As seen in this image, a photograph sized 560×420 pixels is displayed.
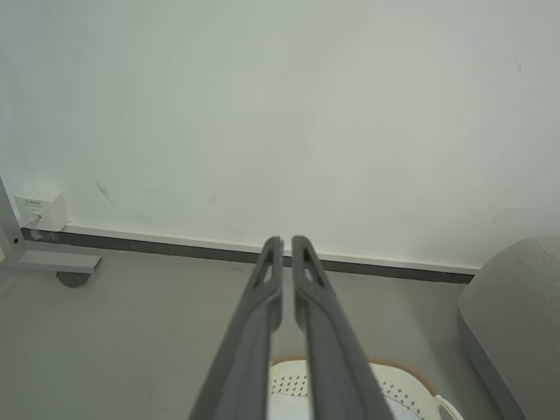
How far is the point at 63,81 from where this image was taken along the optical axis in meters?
0.56

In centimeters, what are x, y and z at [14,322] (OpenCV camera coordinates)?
(-54.7, 23.1, 54.9)

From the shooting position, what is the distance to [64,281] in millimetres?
633

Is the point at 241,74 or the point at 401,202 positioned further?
the point at 401,202

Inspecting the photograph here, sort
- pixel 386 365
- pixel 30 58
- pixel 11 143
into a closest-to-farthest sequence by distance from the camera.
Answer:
pixel 386 365, pixel 30 58, pixel 11 143

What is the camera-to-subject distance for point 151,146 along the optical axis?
637 millimetres

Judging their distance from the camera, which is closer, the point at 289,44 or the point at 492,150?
the point at 289,44

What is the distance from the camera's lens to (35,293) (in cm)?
61.7

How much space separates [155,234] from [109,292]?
0.579ft

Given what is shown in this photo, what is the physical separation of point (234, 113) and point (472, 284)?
2.132 feet

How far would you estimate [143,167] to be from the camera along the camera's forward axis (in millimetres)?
662

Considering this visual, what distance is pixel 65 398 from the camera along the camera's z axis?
1.490 feet

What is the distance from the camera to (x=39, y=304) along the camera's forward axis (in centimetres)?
59.4

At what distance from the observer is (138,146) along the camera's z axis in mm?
636

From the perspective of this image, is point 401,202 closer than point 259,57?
No

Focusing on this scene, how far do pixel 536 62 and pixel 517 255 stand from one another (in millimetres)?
405

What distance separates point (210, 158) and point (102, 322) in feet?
1.41

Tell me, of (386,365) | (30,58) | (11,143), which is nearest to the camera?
(386,365)

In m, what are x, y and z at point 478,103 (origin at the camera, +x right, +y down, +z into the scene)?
(0.434, -0.233, 0.615)

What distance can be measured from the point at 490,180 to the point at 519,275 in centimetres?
29.5

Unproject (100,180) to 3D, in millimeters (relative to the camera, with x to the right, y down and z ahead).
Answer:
(-428, -70, 672)

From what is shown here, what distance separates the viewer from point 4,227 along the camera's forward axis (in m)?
0.55

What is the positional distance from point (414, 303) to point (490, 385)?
275 mm
